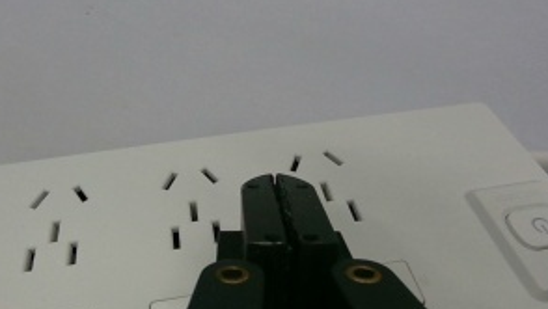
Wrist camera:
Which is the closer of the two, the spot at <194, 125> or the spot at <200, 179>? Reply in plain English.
Comparing how far the spot at <194, 125> and the spot at <200, 179> are from the camera, the nearer is the spot at <200, 179>.
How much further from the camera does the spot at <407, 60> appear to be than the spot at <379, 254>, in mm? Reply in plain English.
How much farther the spot at <407, 60> is than the spot at <379, 254> from the camera: 112 millimetres.
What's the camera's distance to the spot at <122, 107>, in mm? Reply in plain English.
The range from the camera to the spot at <122, 107> is 197 millimetres.
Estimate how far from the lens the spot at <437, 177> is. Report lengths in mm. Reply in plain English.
The depth of the spot at <437, 177> is 141 millimetres.
